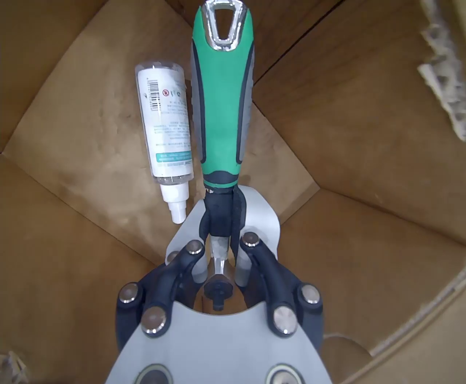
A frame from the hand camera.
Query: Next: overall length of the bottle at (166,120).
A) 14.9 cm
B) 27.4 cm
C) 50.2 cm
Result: A)
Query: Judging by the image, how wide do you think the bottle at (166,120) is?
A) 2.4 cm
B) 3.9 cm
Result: B)
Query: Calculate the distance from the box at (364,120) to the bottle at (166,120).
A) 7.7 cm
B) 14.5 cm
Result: B)
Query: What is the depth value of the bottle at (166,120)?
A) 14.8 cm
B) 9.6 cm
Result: A)
